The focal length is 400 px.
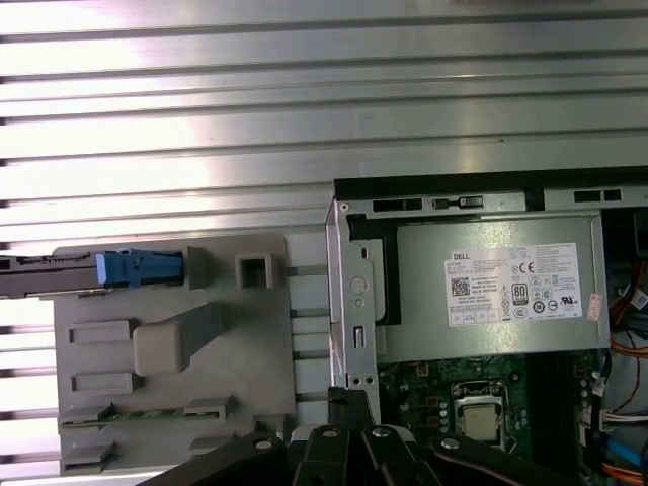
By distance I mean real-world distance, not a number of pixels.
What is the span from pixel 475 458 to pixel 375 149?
0.325m

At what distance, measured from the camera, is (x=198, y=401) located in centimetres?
36.3

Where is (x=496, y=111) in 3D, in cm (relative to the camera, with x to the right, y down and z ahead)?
(16.9, -13.4, 39.1)

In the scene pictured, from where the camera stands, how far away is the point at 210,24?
15.21 inches

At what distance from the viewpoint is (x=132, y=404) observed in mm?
366

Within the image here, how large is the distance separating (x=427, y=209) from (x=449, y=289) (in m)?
0.047

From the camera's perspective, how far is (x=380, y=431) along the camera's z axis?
0.113 m

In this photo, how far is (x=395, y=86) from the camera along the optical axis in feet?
1.278

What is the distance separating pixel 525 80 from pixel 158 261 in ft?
1.245

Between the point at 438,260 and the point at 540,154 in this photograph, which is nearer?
the point at 438,260

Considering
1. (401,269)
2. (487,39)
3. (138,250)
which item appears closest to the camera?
(401,269)

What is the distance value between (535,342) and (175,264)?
26.0 centimetres

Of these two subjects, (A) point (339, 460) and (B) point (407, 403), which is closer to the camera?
(A) point (339, 460)

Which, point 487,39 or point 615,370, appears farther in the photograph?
point 487,39

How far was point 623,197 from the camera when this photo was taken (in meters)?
0.219

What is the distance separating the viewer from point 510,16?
39.4cm

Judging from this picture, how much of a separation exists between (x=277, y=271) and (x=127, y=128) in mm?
201

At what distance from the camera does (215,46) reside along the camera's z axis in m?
0.386

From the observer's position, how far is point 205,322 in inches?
12.40

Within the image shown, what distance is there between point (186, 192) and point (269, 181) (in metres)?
0.080

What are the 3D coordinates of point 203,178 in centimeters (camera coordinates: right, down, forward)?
(-11.6, -6.6, 38.2)

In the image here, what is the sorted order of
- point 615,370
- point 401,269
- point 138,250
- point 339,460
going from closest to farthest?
point 339,460, point 401,269, point 138,250, point 615,370

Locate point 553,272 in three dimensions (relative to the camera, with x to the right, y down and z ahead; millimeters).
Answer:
(130, 14, 226)
